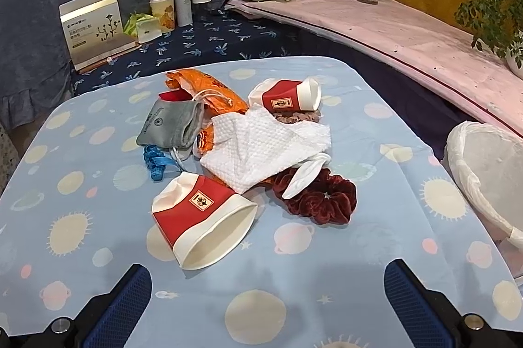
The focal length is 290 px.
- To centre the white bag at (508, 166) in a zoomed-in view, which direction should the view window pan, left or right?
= right
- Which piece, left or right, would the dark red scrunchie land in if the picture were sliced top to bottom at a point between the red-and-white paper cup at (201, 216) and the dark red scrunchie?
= right
